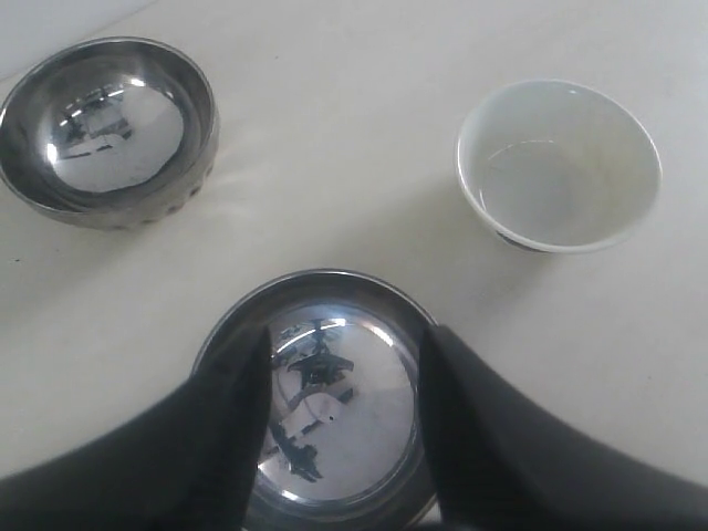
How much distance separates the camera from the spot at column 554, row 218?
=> About 38.2cm from the camera.
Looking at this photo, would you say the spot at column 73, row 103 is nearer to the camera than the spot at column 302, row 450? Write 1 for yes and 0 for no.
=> 0
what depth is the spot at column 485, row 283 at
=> That's 36.9cm.
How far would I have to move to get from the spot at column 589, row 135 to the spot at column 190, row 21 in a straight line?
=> Approximately 34.2cm.
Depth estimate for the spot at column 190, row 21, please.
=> Close to 47.9cm.
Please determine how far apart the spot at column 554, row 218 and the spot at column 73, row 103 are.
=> Best guess: 34.5cm.
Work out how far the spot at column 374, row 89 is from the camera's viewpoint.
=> Somewhere near 44.1cm.
